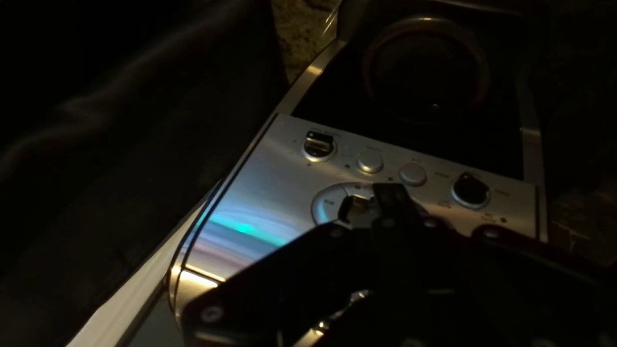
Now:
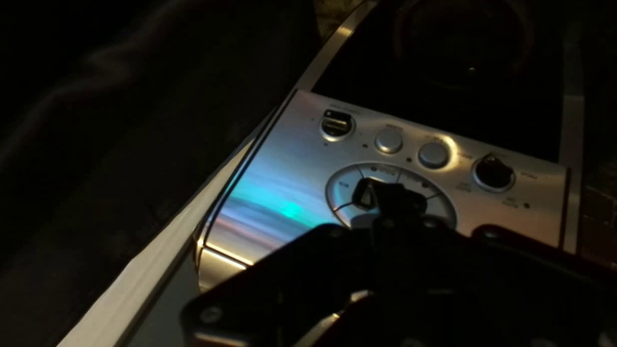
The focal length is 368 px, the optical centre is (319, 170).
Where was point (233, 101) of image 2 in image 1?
[205, 146]
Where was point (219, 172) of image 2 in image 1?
[191, 216]
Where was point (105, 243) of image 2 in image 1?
[70, 293]
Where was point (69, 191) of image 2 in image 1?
[34, 239]
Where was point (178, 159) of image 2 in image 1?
[150, 203]
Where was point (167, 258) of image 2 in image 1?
[135, 306]
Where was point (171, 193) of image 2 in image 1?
[141, 238]
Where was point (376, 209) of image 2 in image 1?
on the gripper
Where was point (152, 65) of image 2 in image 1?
[126, 113]
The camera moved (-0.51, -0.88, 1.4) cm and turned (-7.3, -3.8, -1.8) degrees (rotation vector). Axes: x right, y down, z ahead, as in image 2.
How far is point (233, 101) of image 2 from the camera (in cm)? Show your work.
Same point in image 1: (205, 146)
Lens distortion: small
Corrected for the turn = (205, 146) rotated by (7.3, 3.8, 1.8) degrees = (231, 96)
Disparity in y = 96 - 101 = -5 px, too small to triangulate
Depth ~ 41.5 cm
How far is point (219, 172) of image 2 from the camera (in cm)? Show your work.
Same point in image 1: (191, 216)
Lens distortion: small
Corrected for the turn = (191, 216) rotated by (7.3, 3.8, 1.8) degrees = (218, 165)
Disparity in y = 165 - 172 = -7 px, too small to triangulate
Depth ~ 42.3 cm
